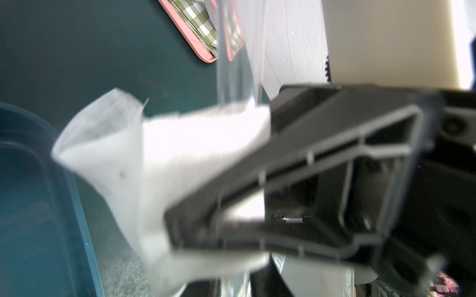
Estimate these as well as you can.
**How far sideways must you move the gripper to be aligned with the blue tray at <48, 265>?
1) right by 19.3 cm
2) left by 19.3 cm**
2

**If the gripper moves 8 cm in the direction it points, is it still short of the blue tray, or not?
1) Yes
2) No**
2

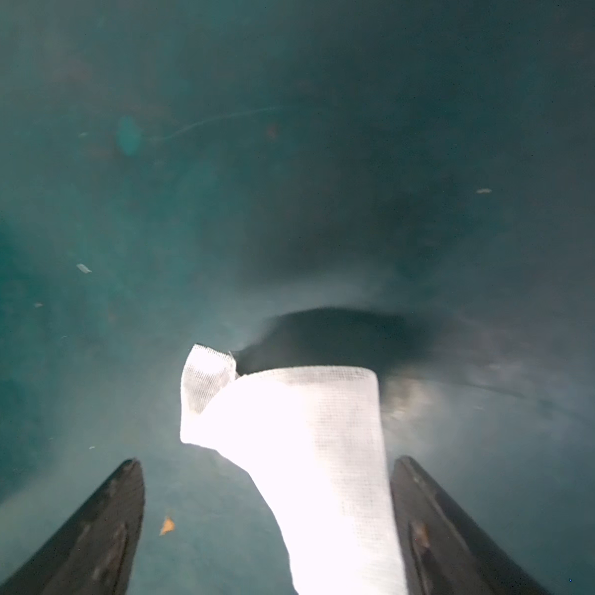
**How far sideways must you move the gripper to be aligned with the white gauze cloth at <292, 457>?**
right by 1.0 cm

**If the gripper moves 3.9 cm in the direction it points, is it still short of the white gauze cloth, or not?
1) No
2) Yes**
1

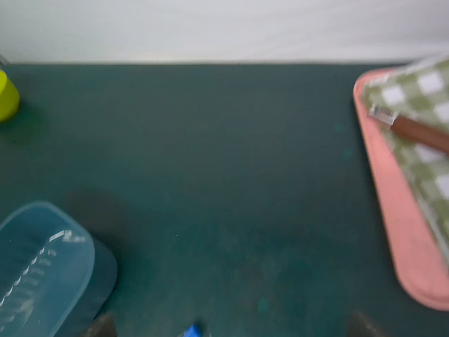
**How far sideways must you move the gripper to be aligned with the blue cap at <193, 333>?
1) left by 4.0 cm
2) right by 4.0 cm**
1

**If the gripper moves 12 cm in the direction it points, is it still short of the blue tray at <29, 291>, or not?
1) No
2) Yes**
2

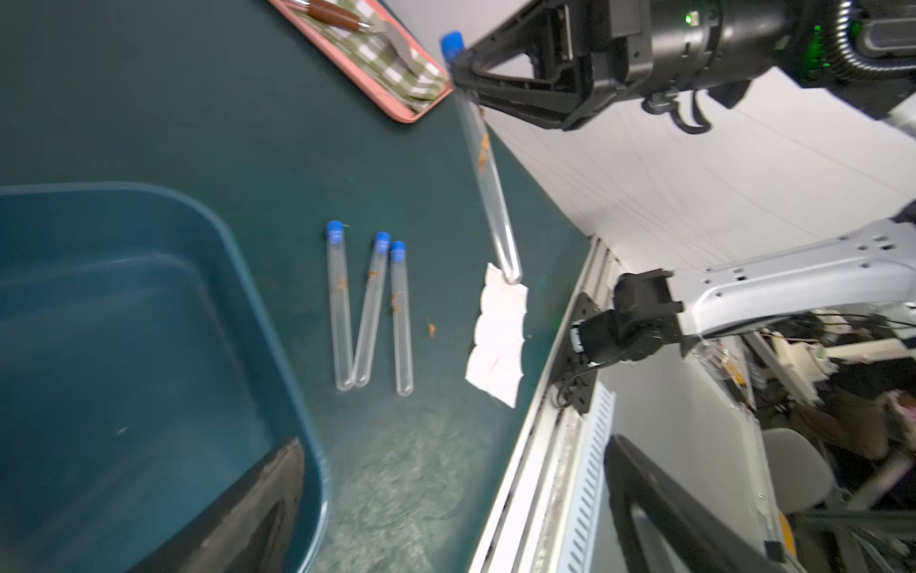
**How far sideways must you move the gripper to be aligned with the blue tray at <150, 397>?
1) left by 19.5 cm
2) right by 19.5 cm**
1

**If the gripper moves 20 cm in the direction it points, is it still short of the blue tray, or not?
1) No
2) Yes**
1

